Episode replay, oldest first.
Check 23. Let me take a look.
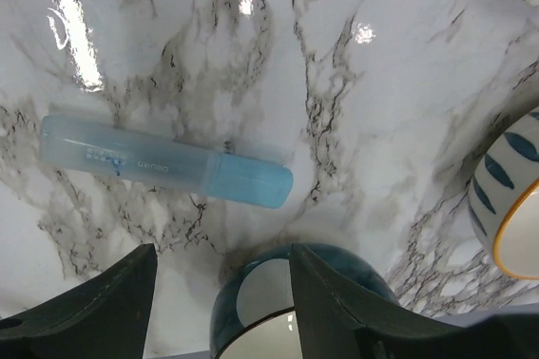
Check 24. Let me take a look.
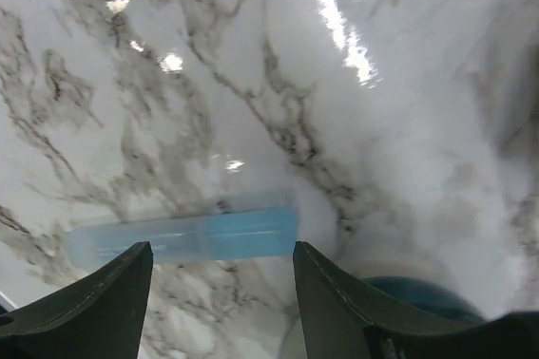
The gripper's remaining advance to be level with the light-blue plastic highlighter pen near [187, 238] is 20 millimeters.
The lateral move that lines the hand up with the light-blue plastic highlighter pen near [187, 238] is 17 millimeters left.
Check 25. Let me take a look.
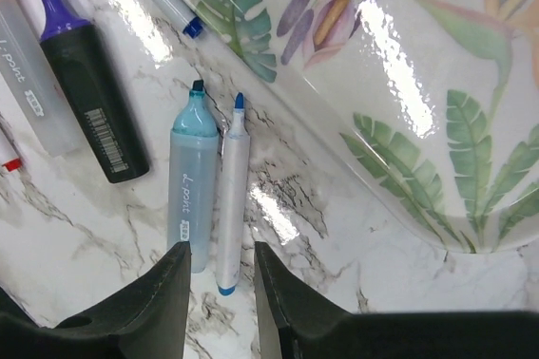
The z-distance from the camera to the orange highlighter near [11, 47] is 171 millimeters.
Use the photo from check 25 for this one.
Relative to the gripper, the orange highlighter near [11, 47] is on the left.
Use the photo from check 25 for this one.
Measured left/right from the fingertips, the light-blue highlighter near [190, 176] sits 16 millimeters left.
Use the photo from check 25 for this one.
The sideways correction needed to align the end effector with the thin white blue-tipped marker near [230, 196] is 3 millimeters right.
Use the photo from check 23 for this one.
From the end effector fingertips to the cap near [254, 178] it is 47 millimeters.
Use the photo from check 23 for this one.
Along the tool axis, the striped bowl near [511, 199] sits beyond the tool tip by 28 millimeters.
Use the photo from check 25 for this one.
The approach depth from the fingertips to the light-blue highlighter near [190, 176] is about 47 millimeters.
